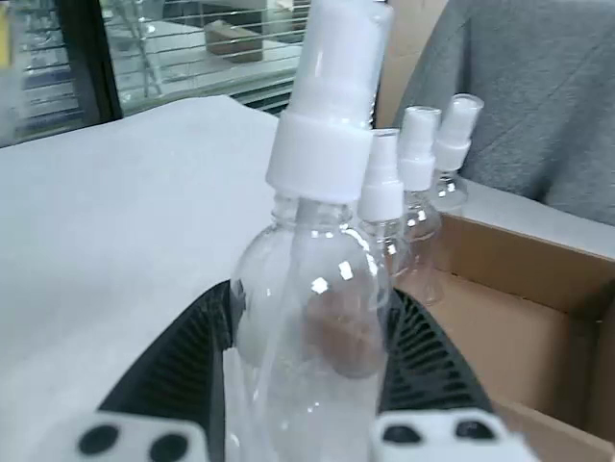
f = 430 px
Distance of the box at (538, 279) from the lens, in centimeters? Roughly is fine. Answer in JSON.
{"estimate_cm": 33}
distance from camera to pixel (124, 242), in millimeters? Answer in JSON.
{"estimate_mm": 380}
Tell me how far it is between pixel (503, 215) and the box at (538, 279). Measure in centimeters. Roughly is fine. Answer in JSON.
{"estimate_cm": 15}
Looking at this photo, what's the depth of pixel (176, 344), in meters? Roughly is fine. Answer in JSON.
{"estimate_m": 0.10}
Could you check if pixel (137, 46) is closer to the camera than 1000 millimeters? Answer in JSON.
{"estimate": true}
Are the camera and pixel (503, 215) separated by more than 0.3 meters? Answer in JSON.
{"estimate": true}
